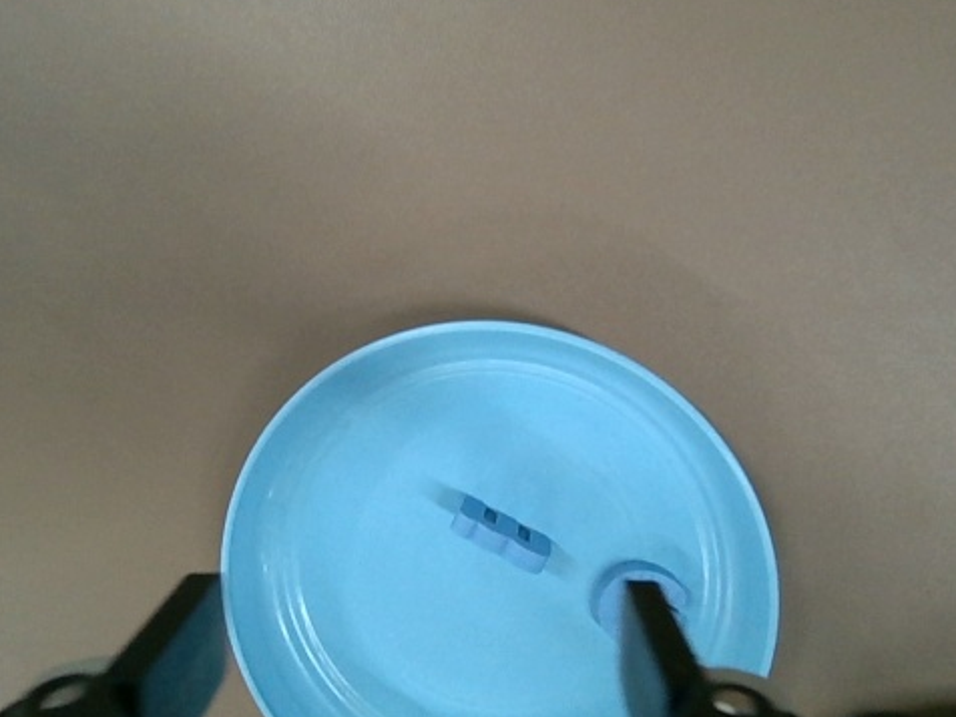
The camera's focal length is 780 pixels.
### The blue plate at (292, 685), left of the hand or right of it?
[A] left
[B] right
A

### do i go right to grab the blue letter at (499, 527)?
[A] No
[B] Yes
B

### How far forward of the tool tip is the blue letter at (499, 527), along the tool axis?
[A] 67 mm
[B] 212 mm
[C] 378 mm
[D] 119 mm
D

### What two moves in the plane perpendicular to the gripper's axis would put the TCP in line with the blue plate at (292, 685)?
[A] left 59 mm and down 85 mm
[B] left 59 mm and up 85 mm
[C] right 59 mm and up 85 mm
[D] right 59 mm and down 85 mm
A

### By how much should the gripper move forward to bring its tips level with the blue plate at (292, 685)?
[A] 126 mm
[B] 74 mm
A

